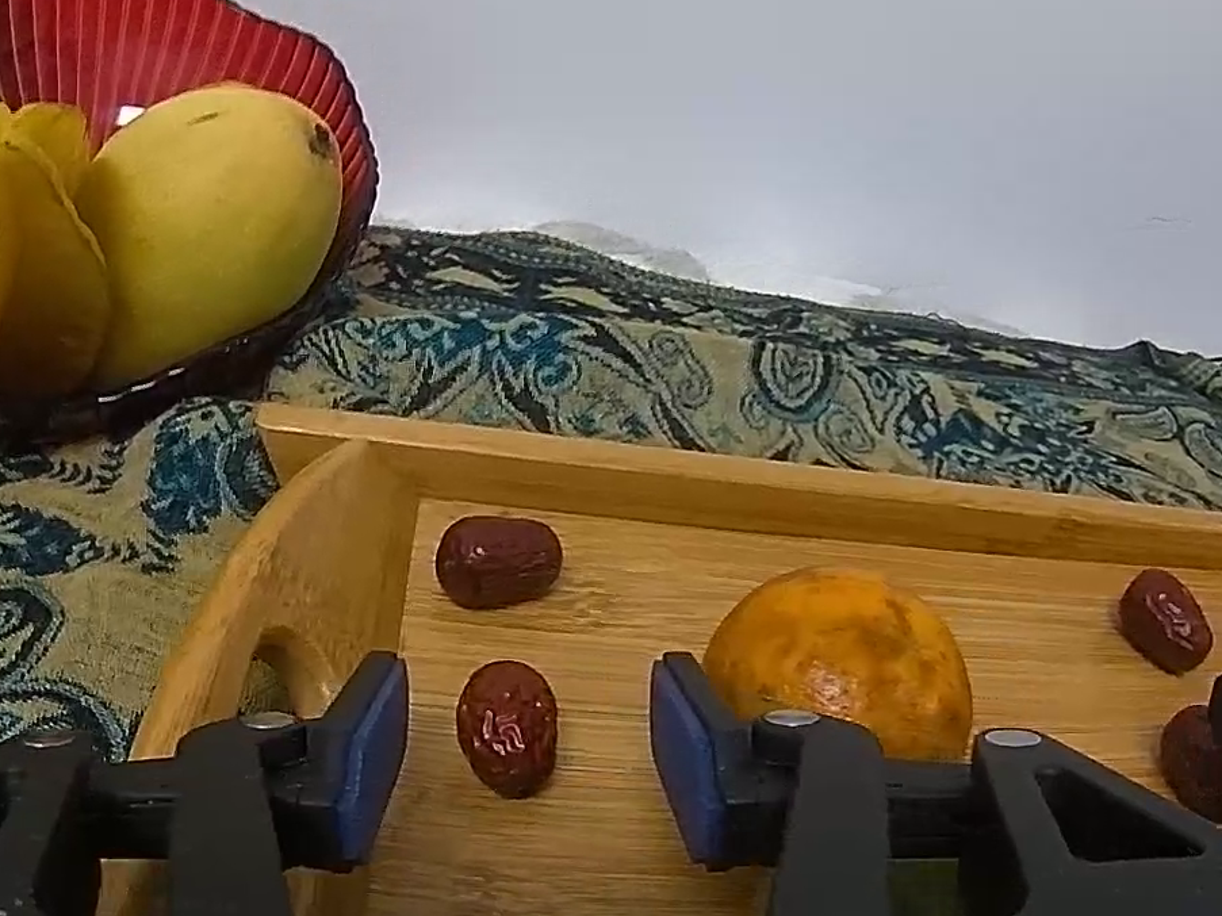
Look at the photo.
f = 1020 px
How far away from the viewer does the wrinkled dark red dried date near (506, 709) sit? Answer in cm. Roughly is fine. Say it as you would aloud.
eighteen centimetres
What's the minimum gripper opening that fits around the wrinkled dark red dried date near (506, 709)? Answer in cm. Roughly is fine. Say it as you would aloud.
two centimetres
How long is the wrinkled dark red dried date near (506, 709) please? Answer in cm. Roughly is fine. Say it as you would aloud.
three centimetres
How far off is the rectangular bamboo tray near (325, 581) from whoever took this picture? Answer in cm. Roughly is fine. Say it as you would aloud.
twenty centimetres
